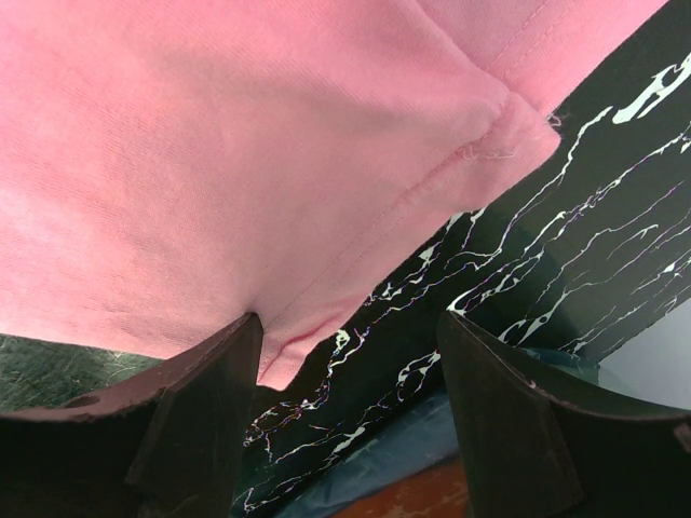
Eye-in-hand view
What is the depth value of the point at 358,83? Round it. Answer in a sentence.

In this image, the depth of the point at 358,83 is roughly 0.10 meters.

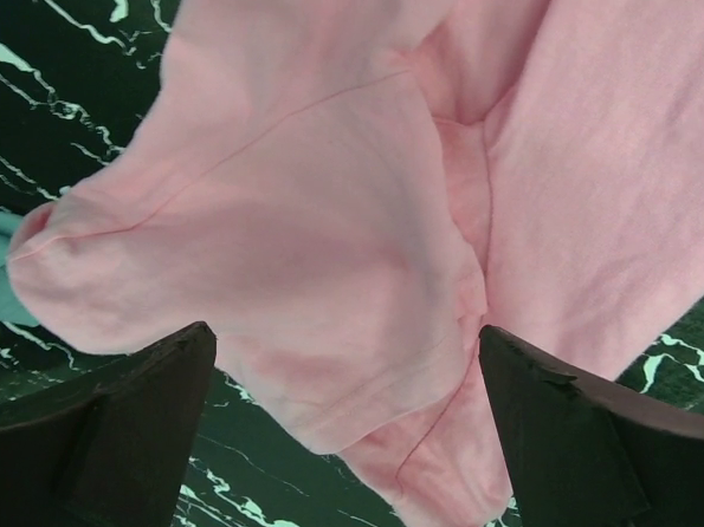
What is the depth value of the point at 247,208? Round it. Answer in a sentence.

In this image, the depth of the point at 247,208 is roughly 0.20 meters.

